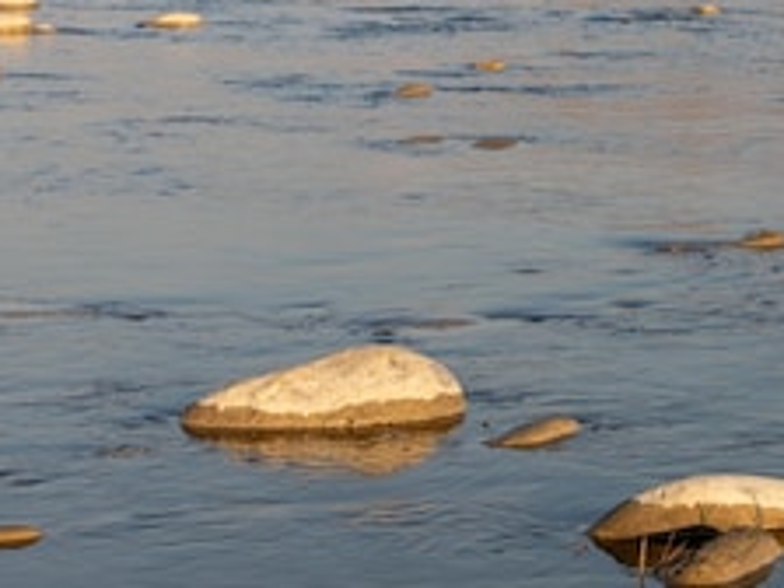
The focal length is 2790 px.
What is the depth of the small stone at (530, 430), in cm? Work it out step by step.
Edges: (488, 445), (583, 423)
True size ≈ 26.6 cm
Size in pixels = √((583 − 488)² + (445 − 423)²) = 98 px
Depth = focal length × true size ÷ size in pixels = 2790 × 26.6 ÷ 98 = 757.3 cm
